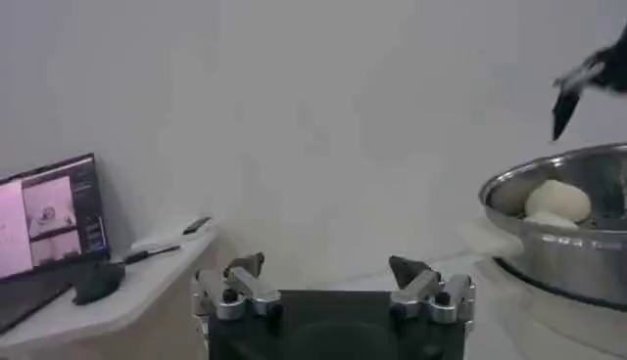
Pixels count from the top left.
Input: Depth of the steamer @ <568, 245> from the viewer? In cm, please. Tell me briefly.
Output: From the lens, the steamer @ <568, 245> is about 29.0 centimetres away.
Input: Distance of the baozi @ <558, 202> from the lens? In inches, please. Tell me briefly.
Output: The baozi @ <558, 202> lies at roughly 17.0 inches from the camera.
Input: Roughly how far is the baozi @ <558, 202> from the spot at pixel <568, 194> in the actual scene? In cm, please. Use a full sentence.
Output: In the real scene, the baozi @ <558, 202> and the spot at pixel <568, 194> are separated by 1.8 centimetres, point to point.
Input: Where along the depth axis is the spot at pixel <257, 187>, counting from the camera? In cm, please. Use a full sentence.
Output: Looking through the camera, the spot at pixel <257, 187> is about 75.2 centimetres away.
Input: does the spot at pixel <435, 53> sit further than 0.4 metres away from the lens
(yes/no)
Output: Yes.
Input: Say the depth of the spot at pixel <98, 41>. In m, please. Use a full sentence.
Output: The estimated depth of the spot at pixel <98, 41> from the camera is 0.726 metres.
